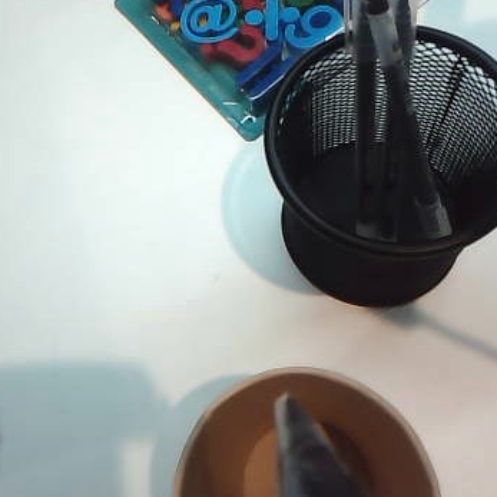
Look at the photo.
distance left right from fingers to the pen container near (x=470, y=108) in m? Reply in plain English.
=> Should be 0.113 metres right.
How far does the hand need to go straight ahead to be even with the pen container near (x=470, y=108) in m? Reply in plain English.
=> Around 0.167 metres forward.
